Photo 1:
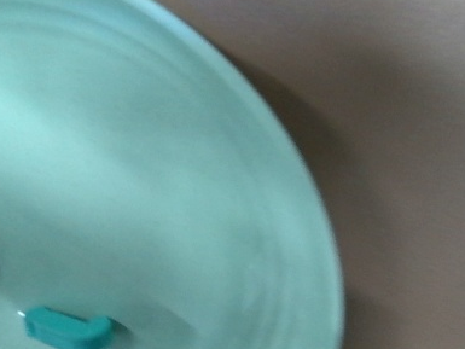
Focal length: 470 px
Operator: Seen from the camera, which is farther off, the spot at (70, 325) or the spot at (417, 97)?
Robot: the spot at (70, 325)
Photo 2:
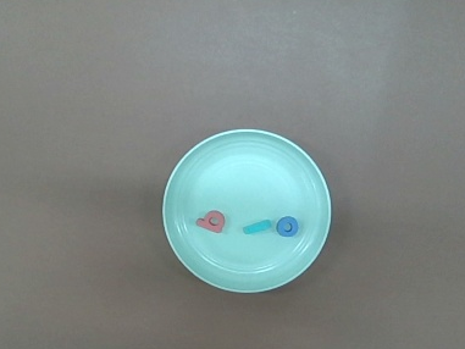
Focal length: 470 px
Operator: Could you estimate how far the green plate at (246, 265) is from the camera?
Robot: 0.587 m
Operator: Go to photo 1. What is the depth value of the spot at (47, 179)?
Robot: 0.148 m
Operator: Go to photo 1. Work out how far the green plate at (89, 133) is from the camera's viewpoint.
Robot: 0.141 m
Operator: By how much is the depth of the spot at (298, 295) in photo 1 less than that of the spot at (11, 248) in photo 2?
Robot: 0.470 m
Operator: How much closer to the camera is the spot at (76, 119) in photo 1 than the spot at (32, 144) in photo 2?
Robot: 0.448 m
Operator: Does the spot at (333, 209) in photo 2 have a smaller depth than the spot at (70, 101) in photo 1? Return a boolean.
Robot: false
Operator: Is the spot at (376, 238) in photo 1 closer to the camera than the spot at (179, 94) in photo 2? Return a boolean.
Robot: true
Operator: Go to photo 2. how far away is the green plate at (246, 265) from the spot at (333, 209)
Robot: 0.126 m
